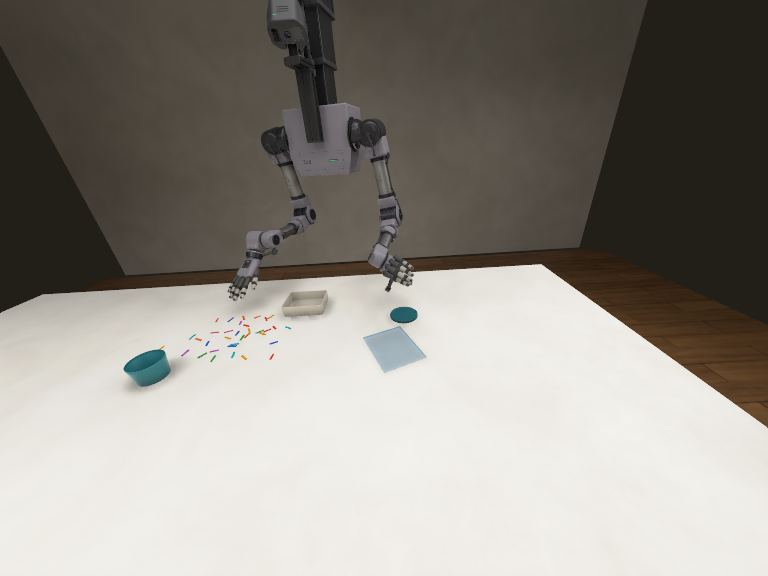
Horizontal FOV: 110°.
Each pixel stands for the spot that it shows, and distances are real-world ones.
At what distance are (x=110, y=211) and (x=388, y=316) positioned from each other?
4.11m

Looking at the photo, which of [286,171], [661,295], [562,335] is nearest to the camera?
[562,335]

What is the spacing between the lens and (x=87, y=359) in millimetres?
915

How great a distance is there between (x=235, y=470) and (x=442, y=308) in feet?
2.59

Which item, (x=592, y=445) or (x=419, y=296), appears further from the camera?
(x=419, y=296)

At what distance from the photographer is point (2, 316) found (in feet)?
4.05

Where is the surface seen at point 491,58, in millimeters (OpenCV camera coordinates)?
(1040, -2220, 2626)

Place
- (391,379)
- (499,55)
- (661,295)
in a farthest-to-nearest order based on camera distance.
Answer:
(499,55)
(661,295)
(391,379)

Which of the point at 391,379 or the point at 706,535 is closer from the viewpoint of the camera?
the point at 706,535

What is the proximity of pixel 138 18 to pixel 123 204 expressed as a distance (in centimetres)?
185.4

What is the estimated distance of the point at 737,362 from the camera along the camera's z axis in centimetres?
164.9

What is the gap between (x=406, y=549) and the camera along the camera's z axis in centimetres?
43.1

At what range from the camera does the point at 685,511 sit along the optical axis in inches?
17.78

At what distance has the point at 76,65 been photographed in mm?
2627

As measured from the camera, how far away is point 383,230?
114.6 cm

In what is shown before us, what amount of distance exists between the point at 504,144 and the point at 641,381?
117.11 inches

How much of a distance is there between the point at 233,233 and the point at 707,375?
4.34 meters

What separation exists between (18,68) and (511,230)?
5.39 m

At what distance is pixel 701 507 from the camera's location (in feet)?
1.49

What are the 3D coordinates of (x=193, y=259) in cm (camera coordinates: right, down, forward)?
(-248.7, -37.2, 354.3)

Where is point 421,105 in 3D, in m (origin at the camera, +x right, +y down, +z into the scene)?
(0.386, -1.879, 2.795)

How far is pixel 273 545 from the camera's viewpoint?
0.45 meters

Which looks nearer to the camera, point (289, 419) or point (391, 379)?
point (289, 419)
